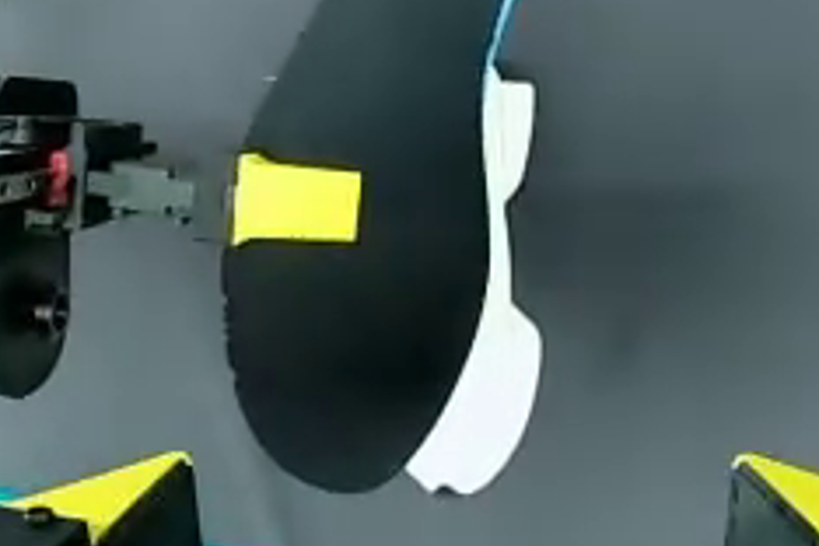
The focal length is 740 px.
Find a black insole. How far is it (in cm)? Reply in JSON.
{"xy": [351, 337], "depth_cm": 23.4}
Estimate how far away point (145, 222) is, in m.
0.57
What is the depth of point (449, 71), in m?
0.23
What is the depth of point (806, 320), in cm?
45.0
